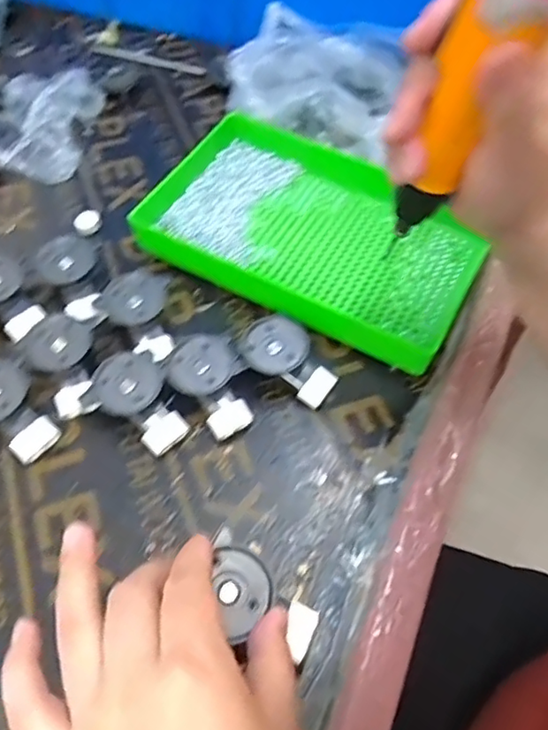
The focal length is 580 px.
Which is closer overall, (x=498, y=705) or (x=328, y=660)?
(x=328, y=660)

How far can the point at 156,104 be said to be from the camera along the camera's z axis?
569 mm

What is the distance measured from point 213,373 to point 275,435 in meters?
0.058

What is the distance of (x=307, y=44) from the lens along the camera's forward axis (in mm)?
540

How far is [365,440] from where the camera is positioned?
38.1 cm

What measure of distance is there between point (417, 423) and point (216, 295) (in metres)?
0.175

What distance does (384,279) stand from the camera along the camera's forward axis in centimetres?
43.4

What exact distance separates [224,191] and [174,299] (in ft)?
0.350

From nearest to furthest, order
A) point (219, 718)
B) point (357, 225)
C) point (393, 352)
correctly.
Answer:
point (219, 718), point (393, 352), point (357, 225)

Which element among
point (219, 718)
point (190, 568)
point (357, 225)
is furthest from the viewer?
point (357, 225)

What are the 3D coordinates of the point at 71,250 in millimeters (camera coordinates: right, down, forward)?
(-151, -85, 430)

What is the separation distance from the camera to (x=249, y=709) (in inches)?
7.88

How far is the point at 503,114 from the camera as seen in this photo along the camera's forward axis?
0.781 ft

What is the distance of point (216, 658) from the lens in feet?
0.670

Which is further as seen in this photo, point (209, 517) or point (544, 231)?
point (209, 517)

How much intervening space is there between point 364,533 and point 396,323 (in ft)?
0.496

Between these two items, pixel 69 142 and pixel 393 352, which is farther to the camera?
pixel 69 142

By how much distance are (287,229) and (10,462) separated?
0.874 feet

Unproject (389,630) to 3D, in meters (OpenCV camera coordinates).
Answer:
(0.062, 0.143, 0.311)

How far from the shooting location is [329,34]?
0.533 meters

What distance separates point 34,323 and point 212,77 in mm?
319

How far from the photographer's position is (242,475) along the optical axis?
36.6cm

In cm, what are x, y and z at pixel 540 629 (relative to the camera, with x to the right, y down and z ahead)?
(22.9, 22.8, 49.6)
